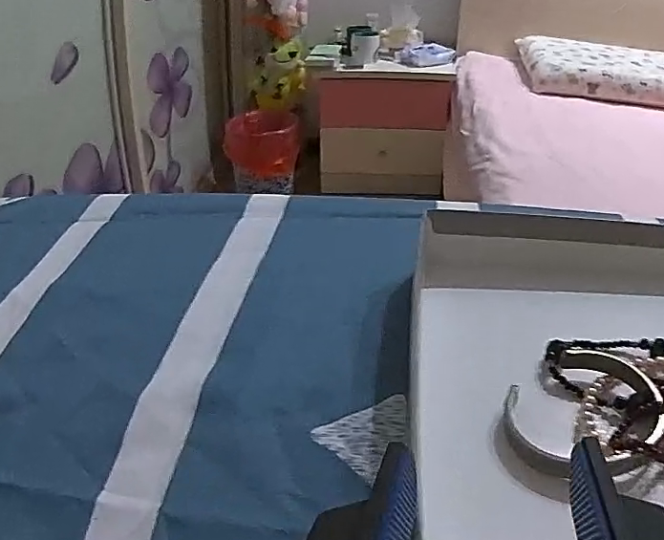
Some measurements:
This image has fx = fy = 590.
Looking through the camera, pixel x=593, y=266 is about 30.2 centimeters away.
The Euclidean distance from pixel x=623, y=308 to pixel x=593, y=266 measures 3.1 centimeters.
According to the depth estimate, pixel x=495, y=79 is 174.9 centimeters from the camera.
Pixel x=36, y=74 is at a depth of 107.4 centimeters.
